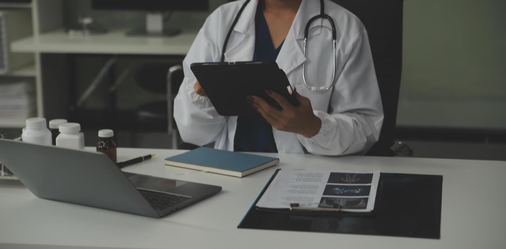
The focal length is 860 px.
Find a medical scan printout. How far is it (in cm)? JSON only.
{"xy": [322, 190], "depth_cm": 176.2}
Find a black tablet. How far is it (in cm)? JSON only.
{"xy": [241, 85], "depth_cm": 196.2}
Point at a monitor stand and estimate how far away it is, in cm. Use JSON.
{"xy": [154, 27], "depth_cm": 368.8}
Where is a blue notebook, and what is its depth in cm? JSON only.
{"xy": [221, 162], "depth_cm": 195.4}
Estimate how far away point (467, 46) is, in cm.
365.0
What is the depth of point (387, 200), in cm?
173.5
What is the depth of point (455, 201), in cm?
174.6
